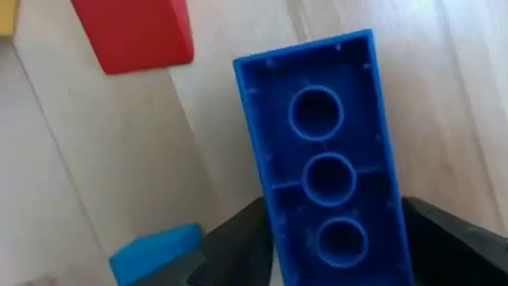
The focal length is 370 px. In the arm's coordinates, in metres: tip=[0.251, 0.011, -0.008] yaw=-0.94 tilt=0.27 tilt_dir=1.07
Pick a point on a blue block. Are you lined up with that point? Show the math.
Blue block: pixel (328, 171)
Where the gripper would land: (345, 213)
Offset right in the picture ≈ -0.003 m
Offset up in the picture ≈ 0.016 m
Picture right, in the arm's axes = (cos(yaw), sin(yaw)) = (cos(-0.94), sin(-0.94)) = (0.590, -0.808)
Picture up, in the arm's axes = (-sin(yaw), cos(yaw)) = (0.808, 0.590)
Move = offset right × picture right + offset up × picture up = -0.003 × (0.590, -0.808) + 0.016 × (0.808, 0.590) = (0.011, 0.012) m
Target = tip + move = (0.251, 0.011) + (0.011, 0.012) = (0.262, 0.023) m
Distance to move = √(0.011² + 0.012²) = 0.016 m
Lined up (within 0.02 m)? 0.016 < 0.02, so yes
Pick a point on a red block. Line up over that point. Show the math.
Red block: pixel (122, 0)
Where the gripper would land: (345, 213)
Offset right in the picture ≈ -0.059 m
Offset up in the picture ≈ 0.059 m
Picture right, in the arm's axes = (cos(yaw), sin(yaw)) = (cos(-0.94), sin(-0.94)) = (0.590, -0.808)
Picture up, in the arm's axes = (-sin(yaw), cos(yaw)) = (0.808, 0.590)
Move = offset right × picture right + offset up × picture up = -0.059 × (0.590, -0.808) + 0.059 × (0.808, 0.590) = (0.013, 0.082) m
Target = tip + move = (0.251, 0.011) + (0.013, 0.082) = (0.264, 0.093) m
Distance to move = √(0.013² + 0.082²) = 0.083 m
Lined up before moving (within 0.02 m)? 0.083 ≥ 0.02, so no
